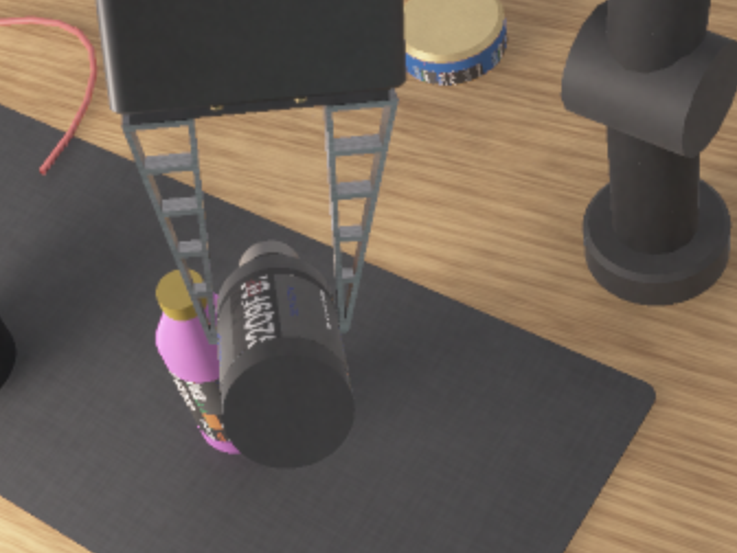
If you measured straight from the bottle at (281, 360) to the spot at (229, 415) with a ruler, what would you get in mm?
33 millimeters
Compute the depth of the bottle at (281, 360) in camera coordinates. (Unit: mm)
594 millimeters
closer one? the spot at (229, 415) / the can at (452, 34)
The spot at (229, 415)
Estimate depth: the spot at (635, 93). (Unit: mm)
877 millimeters
